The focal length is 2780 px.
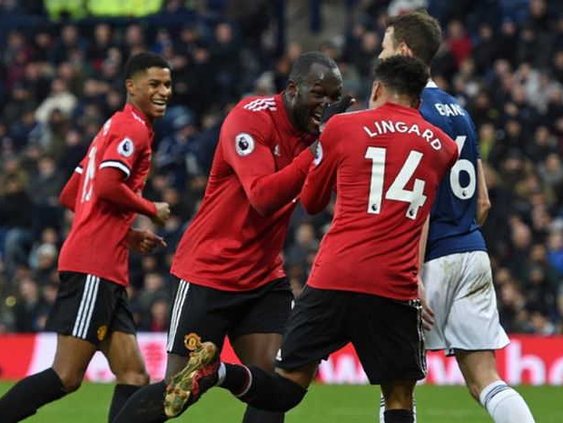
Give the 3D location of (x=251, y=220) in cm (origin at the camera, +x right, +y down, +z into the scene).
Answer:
(-16, 5, 1481)

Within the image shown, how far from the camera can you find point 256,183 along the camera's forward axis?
13993mm

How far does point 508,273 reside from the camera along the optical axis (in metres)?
32.3

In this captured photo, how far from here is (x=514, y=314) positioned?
3171 cm

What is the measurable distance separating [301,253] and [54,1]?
13328 millimetres

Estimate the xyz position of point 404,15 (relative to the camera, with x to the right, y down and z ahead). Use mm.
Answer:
(648, -1033, 14638)

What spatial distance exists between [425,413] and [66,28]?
19.0 meters

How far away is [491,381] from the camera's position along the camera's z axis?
47.6 feet

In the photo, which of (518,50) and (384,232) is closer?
(384,232)

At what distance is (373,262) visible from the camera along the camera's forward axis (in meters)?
13.3

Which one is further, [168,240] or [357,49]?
[357,49]

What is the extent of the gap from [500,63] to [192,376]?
976 inches

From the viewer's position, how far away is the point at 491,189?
33366mm

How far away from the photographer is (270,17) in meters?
45.3

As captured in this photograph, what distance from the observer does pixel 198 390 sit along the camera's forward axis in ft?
43.3

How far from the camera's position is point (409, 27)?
14537mm

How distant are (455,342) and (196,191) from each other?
21162 millimetres

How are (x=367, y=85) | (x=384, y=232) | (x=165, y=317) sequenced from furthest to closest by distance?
1. (x=367, y=85)
2. (x=165, y=317)
3. (x=384, y=232)

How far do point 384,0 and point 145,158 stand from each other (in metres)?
27.4

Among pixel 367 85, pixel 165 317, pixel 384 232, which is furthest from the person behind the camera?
pixel 367 85

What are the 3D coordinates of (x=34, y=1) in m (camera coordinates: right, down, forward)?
(-4.05, -3.43, 45.51)

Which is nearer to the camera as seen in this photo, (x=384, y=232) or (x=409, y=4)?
(x=384, y=232)

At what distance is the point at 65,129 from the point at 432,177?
26267 mm
